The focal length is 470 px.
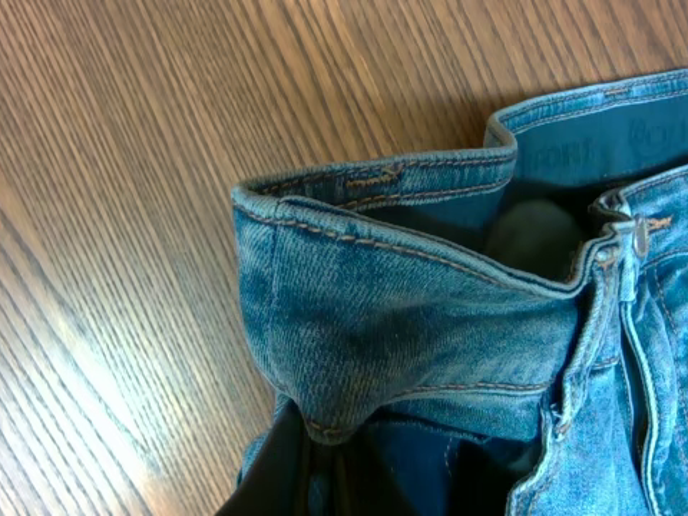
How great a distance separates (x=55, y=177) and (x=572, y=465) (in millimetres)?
260

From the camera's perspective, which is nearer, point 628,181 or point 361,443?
point 361,443

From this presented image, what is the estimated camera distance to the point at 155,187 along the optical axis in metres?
0.201

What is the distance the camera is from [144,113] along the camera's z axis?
0.647 feet

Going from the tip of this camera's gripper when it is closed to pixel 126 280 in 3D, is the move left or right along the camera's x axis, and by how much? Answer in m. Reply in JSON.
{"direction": "left", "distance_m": 0.093}

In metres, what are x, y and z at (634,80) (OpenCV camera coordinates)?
(0.123, -0.075, 0.200)

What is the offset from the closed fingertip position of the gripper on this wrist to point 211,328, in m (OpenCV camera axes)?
(-0.055, -0.002, 0.113)

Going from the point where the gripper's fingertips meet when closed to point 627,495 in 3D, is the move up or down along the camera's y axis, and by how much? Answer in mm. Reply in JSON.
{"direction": "down", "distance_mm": 75}

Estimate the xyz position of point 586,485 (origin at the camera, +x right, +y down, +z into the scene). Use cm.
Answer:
(10.8, 10.1, 20.9)

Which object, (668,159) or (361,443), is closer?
(361,443)

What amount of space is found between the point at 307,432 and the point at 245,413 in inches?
5.86

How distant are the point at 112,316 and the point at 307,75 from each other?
13.8cm

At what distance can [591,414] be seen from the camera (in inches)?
8.07

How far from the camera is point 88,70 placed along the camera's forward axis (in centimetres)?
19.5

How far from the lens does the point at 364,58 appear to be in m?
0.197

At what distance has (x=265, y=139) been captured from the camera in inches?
7.87

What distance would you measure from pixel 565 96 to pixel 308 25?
0.112 m

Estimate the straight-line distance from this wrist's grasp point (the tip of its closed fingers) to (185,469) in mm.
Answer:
154

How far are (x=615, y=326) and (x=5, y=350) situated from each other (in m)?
0.275

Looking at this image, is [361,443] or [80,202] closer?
[361,443]

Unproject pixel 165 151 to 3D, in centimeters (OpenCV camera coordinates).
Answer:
(-7.8, -4.6, 19.9)

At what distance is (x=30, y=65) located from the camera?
0.635 ft

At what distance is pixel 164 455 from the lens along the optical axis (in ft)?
0.704

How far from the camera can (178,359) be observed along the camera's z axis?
0.210 meters
